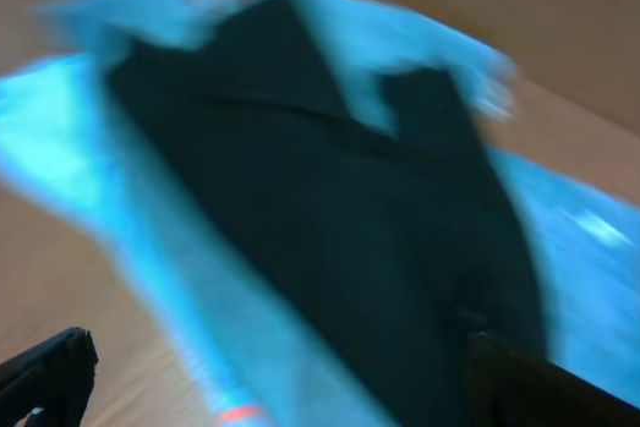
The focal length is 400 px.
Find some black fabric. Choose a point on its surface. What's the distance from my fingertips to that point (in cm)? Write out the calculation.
Where the fingertips would meet: pixel (276, 351), depth ≈ 9.5 cm
Black fabric: pixel (364, 214), depth ≈ 33.9 cm
Ahead = object depth − fingertip depth = 33.9 − 9.5 = 24.4 cm
Right of the fingertips ≈ 7.4 cm
Down from the fingertips ≈ -2.7 cm
Straight-line distance = √(ahead² + right² + down²) = √(24.4² + 7.4² + (-2.7)²) = 25.6 cm
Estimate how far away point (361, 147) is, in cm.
37.0
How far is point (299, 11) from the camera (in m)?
0.448
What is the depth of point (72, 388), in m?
0.086
